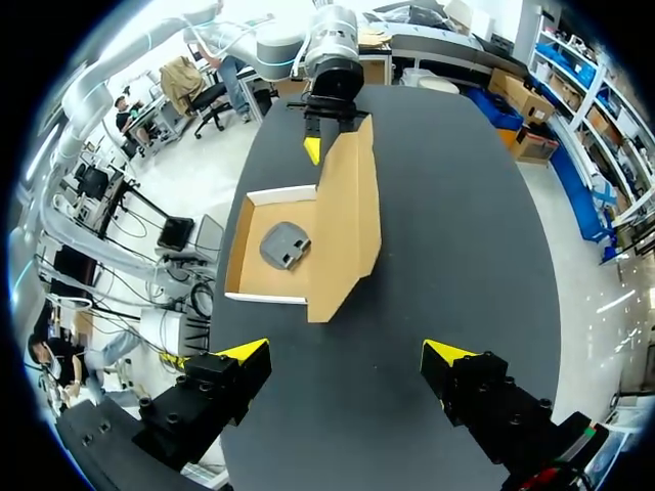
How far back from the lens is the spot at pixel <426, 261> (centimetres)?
34.1
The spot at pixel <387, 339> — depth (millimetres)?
308
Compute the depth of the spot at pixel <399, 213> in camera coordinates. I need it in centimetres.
37.3
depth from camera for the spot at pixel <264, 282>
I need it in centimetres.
35.2
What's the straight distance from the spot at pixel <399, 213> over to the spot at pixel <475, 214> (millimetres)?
158
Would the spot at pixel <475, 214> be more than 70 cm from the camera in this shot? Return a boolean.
false
